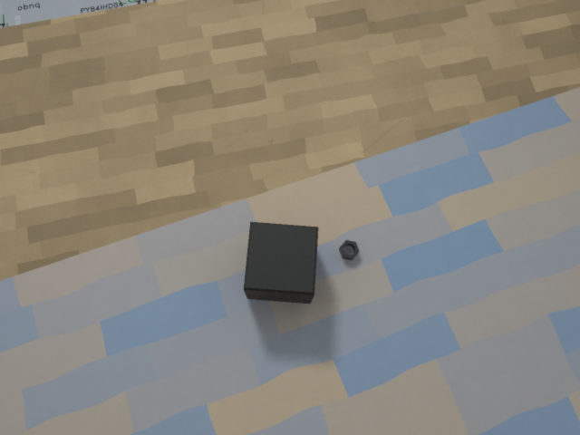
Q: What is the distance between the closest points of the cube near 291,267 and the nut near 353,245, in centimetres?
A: about 1.4 centimetres
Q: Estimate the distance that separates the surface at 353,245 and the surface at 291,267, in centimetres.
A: about 4.9 centimetres
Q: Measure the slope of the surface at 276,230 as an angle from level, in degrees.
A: about 0°
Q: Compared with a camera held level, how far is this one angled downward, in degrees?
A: about 73°
